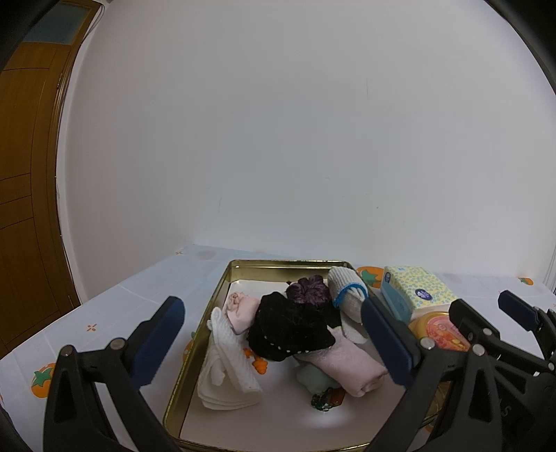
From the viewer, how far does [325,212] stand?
1.428 ft

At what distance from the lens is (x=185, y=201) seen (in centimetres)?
51.8

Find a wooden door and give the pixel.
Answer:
(28, 174)

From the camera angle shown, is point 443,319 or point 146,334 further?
point 443,319

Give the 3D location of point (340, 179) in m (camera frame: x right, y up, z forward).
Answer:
(0.135, 0.114, 0.404)

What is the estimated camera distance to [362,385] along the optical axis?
0.421 ft

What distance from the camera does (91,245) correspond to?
74.3 cm

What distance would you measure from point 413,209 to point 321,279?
282 millimetres

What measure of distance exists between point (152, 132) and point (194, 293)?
1.529ft

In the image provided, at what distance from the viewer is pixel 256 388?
0.435ft

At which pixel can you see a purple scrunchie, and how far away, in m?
(307, 290), 0.249 m

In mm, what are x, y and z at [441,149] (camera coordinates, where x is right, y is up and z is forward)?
(352, 180, 313)

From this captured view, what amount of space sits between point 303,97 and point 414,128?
0.238 metres

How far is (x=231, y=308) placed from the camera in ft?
0.738

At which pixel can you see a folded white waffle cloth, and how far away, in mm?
(229, 379), 141 mm

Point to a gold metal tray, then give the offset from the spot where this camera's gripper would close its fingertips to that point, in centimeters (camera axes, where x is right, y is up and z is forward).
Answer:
(209, 312), offset (-6.8, -4.7, 7.6)

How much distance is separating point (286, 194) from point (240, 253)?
0.175 meters

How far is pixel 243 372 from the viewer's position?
0.143m

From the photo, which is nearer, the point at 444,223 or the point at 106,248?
the point at 444,223

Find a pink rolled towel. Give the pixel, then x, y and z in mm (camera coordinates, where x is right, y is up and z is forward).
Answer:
(350,365), at (65, -109, 146)

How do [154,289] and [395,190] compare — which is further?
[395,190]

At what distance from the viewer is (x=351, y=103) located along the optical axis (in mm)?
344
